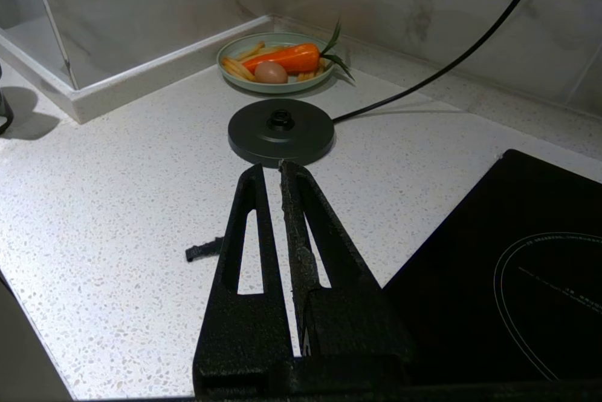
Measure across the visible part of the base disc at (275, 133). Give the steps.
Physical size ≈ 14.0 cm
Edge pixels: (227, 133), (335, 133)
Size in pixels = 335 - 227 = 108 px
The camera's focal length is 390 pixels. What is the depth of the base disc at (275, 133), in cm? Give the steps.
Depth = focal length × physical size / size in pixels = 390 × 14.0 / 108 = 50.6 cm
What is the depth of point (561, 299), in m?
0.336
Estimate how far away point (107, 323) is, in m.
0.342
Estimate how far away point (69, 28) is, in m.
0.513
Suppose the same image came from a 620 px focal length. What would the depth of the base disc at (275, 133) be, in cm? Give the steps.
Depth = focal length × physical size / size in pixels = 620 × 14.0 / 108 = 80.4 cm
